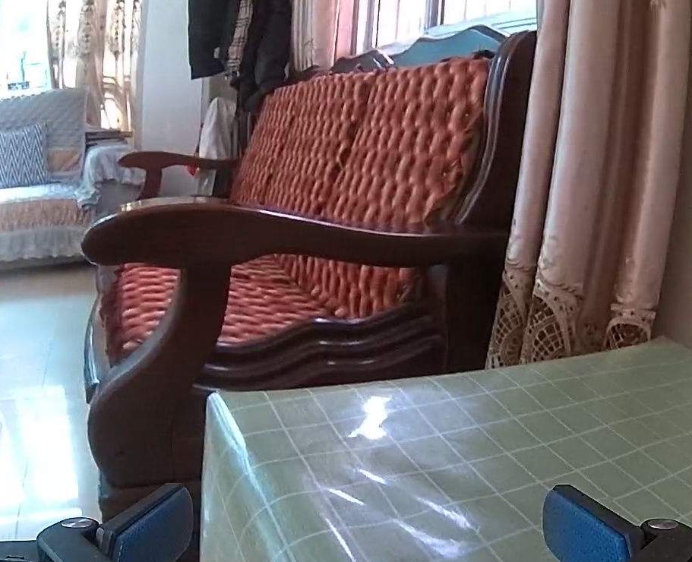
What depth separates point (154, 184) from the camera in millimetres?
2052

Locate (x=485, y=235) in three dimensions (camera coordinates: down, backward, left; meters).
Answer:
(-0.066, -0.777, -0.192)

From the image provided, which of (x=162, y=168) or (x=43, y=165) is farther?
(x=43, y=165)

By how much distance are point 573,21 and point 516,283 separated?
347 mm

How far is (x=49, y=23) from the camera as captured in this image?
291.0cm

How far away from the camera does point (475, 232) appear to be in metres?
0.785

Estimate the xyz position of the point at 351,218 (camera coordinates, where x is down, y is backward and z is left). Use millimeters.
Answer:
(-124, -1117, -10)

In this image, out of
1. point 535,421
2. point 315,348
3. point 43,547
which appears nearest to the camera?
point 43,547

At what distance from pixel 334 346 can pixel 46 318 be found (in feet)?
4.644

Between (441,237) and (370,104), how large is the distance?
57.5cm

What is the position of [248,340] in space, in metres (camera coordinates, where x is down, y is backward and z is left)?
(0.080, -0.773, 0.134)

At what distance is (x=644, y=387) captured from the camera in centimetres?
47.2

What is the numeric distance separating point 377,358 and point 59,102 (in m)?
2.751

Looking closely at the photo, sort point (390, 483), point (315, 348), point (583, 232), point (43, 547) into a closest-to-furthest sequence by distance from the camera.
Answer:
point (43, 547) < point (390, 483) < point (583, 232) < point (315, 348)

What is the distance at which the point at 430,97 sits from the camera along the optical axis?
97.6 cm

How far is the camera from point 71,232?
2313mm

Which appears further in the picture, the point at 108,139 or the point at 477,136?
the point at 108,139

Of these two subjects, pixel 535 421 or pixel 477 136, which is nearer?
pixel 535 421

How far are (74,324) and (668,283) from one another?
1.718 meters

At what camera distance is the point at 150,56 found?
281.8cm

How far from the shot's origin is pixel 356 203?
112.3 cm

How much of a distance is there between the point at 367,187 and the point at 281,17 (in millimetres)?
1322

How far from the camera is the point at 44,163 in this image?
8.627 ft
